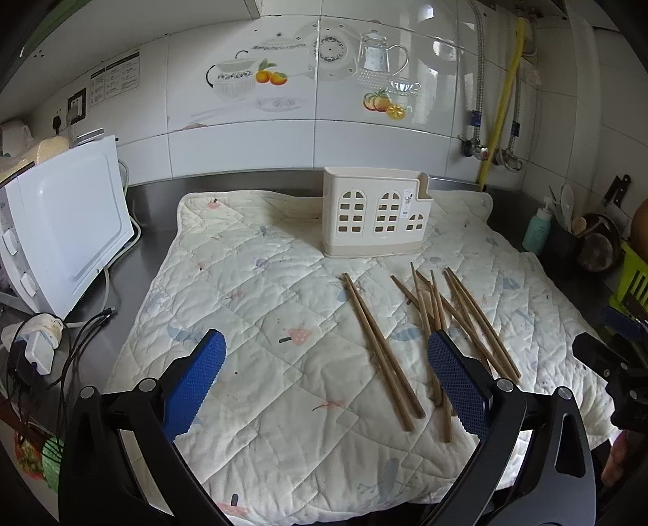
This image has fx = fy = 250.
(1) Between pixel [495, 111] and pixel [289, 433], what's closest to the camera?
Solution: Pixel [289, 433].
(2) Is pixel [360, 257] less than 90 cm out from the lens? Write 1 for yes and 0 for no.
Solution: 1
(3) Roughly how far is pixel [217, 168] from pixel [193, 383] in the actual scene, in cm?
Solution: 51.9 cm.
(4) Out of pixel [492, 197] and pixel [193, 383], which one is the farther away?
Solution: Pixel [492, 197].
